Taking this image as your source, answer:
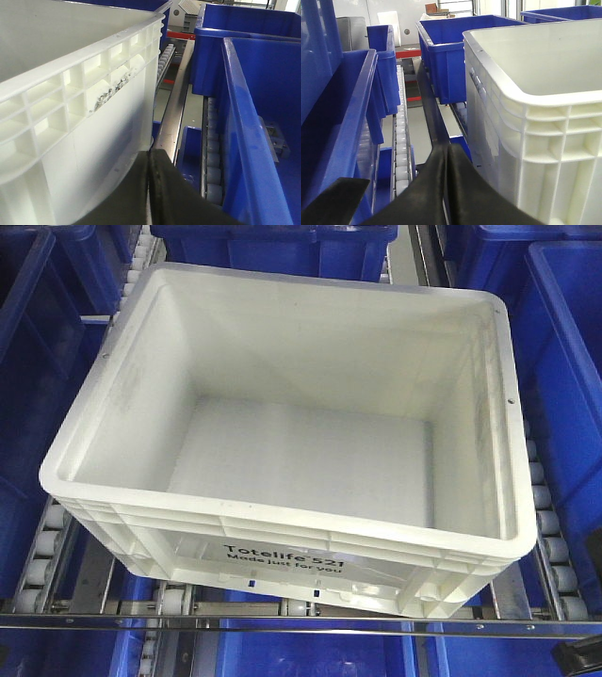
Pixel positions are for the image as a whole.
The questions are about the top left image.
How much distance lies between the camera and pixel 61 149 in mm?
179

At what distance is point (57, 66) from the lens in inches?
5.73

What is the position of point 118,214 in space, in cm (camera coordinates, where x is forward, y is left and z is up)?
(6.4, 0.9, -3.0)

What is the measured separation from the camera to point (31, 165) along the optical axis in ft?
0.476

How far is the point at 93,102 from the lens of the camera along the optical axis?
19.3 centimetres

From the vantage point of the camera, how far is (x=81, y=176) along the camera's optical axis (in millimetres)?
230

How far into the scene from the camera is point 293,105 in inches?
20.49

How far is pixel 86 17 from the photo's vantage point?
14.66 inches

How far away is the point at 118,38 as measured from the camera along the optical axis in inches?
8.37

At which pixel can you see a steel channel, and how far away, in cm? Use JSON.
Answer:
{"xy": [171, 117], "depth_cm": 48.2}

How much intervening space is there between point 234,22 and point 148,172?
91.5 cm

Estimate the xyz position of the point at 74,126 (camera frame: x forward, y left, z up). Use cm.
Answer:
(17.4, 5.8, -1.6)

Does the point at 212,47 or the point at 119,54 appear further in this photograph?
the point at 212,47

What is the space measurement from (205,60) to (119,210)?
552mm

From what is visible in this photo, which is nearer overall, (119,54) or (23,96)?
(23,96)

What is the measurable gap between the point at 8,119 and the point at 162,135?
1.031 ft

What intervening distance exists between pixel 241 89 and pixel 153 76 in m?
0.124

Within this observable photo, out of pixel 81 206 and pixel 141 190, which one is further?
pixel 81 206
